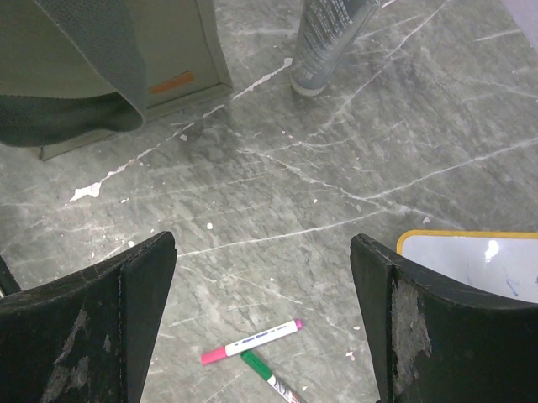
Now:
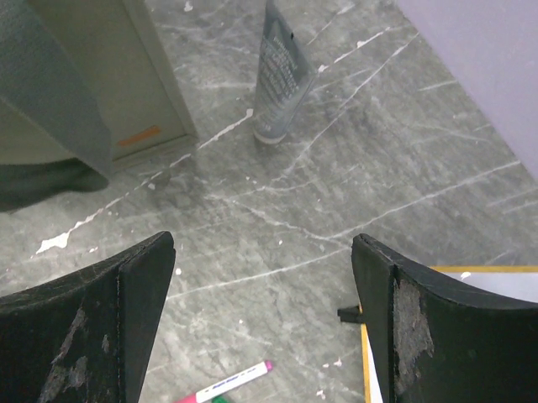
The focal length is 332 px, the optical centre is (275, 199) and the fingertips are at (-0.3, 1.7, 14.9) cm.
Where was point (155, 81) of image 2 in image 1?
[195, 18]
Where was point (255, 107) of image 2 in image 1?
[295, 55]
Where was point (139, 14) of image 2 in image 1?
out of view
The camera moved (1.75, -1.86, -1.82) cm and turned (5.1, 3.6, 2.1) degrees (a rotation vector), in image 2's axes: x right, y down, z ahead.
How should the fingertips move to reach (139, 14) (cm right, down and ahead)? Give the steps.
Same point in image 1: out of view, so can't triangulate
Depth by eye ≈ 20.7 cm
Right of the camera ≈ -8.6 cm
Down from the camera ≈ -11.7 cm
Offset = (right, down, depth) - fingertips = (-8.6, -11.7, 20.7) - (-0.3, 1.7, 14.9) = (-8.3, -13.4, 5.8) cm
Would closing now pinch that exact spot? no
